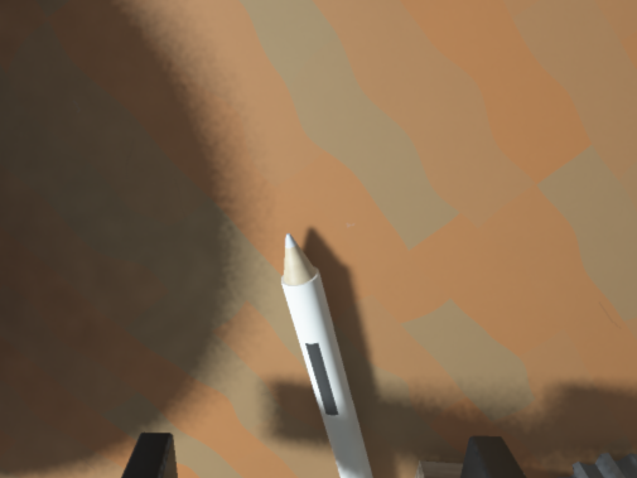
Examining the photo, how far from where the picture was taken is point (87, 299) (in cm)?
13.5

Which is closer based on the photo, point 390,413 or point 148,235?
point 148,235

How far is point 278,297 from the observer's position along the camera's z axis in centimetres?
13.8

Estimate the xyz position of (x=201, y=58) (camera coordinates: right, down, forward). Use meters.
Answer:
(-0.025, -0.038, 0.112)

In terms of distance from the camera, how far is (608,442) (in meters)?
0.167

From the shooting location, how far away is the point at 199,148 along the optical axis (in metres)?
0.120

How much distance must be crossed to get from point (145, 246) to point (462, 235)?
0.078 m

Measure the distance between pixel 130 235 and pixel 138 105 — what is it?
32 millimetres

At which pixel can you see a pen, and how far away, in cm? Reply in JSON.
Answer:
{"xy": [334, 399], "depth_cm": 14.1}

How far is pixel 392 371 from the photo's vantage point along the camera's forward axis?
0.494 feet

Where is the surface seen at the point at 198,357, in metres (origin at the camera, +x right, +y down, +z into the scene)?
(-0.034, 0.033, 0.145)

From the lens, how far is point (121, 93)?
11.4 cm

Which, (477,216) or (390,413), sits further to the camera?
(390,413)

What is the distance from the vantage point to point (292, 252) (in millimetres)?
125

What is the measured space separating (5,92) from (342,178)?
77 millimetres

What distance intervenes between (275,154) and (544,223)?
0.067 metres

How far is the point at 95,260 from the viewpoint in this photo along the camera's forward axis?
13.0cm
